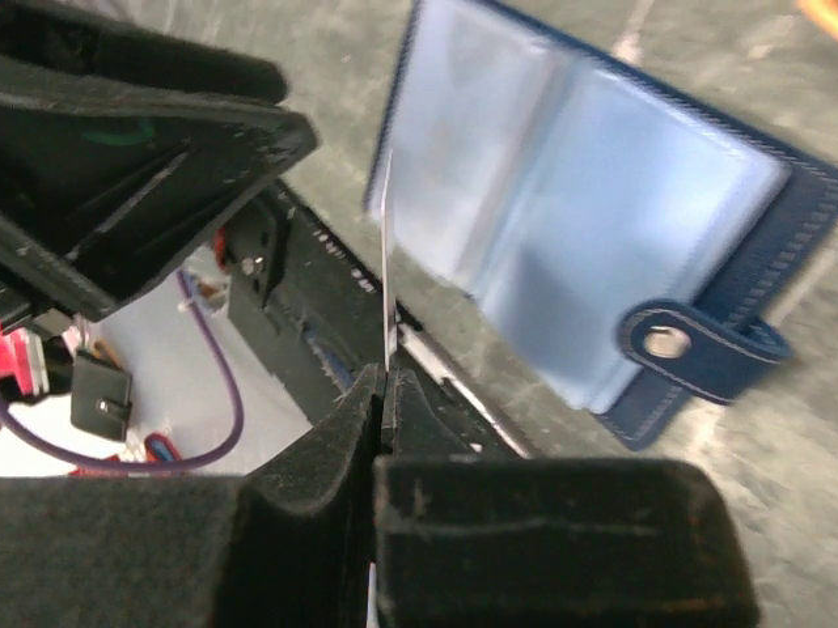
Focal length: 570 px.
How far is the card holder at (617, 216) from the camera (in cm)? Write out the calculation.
True size ~ 9.8 cm
Opposite edges: (516, 349), (652, 79)
Size in pixels = sqrt((652 - 516)**2 + (349 - 79)**2) = 302 px
Depth = focal length * true size / size in pixels = 570 * 9.8 / 302 = 18.5 cm
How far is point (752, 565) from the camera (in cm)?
17.4
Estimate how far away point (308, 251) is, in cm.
31.9
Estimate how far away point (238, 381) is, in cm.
42.8
